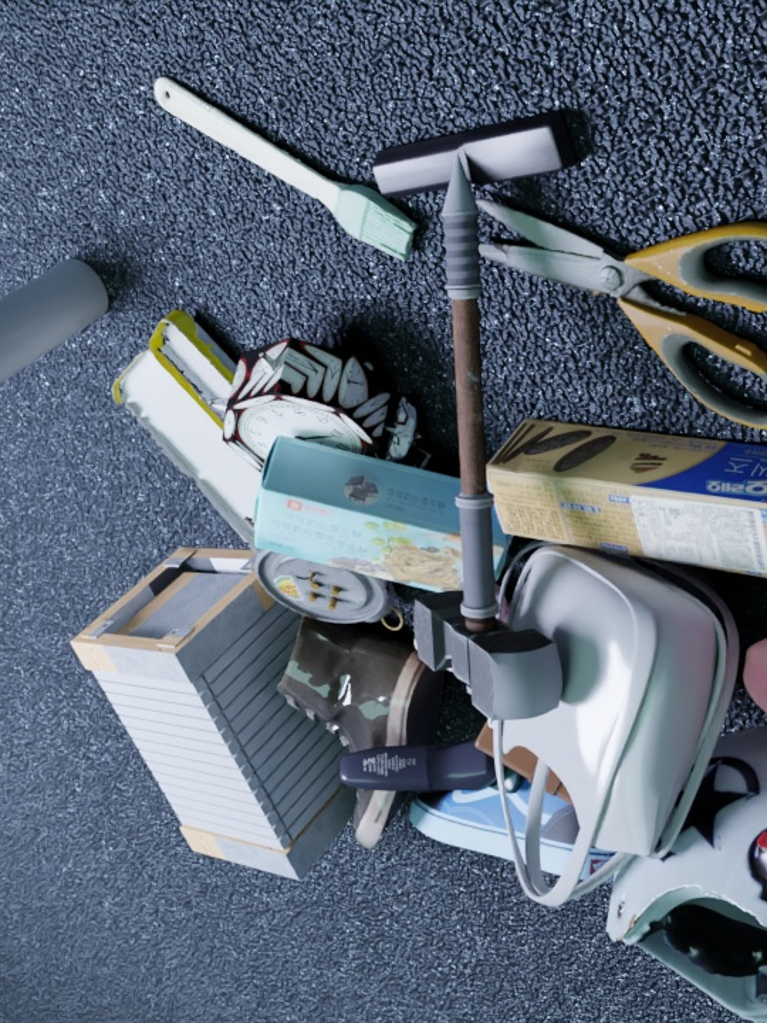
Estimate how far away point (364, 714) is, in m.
1.057
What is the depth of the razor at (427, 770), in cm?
101.3
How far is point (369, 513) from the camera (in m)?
0.878
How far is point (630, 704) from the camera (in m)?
0.779
